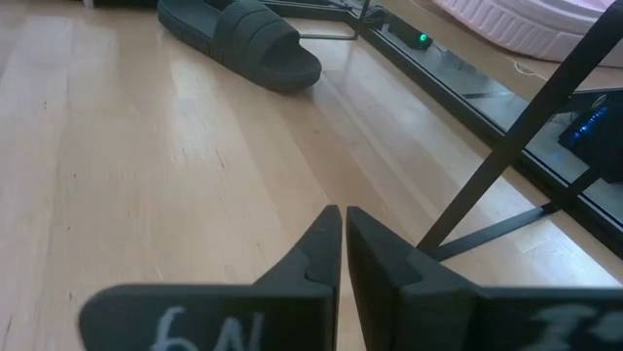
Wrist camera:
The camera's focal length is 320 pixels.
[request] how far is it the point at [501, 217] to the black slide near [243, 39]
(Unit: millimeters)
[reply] 324 millimeters
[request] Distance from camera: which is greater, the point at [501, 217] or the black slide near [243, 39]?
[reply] The black slide near [243, 39]
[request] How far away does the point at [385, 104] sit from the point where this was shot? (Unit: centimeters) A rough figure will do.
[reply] 41 centimeters
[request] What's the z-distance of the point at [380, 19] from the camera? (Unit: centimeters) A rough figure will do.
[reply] 59 centimeters
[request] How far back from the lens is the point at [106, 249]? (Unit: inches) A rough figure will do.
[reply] 8 inches
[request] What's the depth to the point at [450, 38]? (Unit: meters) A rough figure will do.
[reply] 0.17 meters
